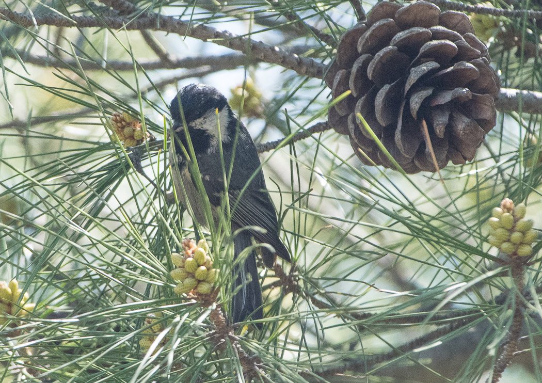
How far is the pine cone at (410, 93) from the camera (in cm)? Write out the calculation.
Edge pixels: (325, 79), (499, 79)
Physical size ≈ 8.3 cm
Apparent size = 499 − 325 = 174 px
Focal length ≈ 9840 px
Depth = focal length × physical size ÷ apparent size = 9840 × 8.3 ÷ 174 = 469.4 cm
